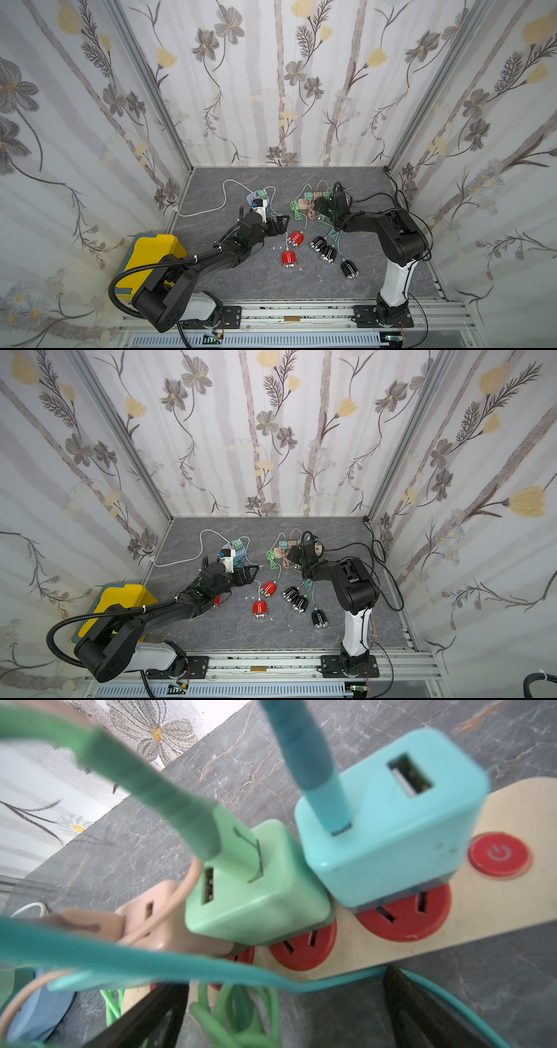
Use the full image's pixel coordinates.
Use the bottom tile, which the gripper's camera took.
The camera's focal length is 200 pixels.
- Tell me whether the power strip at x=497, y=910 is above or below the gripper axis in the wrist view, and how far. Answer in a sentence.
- Move 3.3 cm up.
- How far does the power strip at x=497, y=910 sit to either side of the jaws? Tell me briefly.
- 9.5 cm right, approximately.
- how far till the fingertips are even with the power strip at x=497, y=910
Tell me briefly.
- About 0.8 cm, forward only.
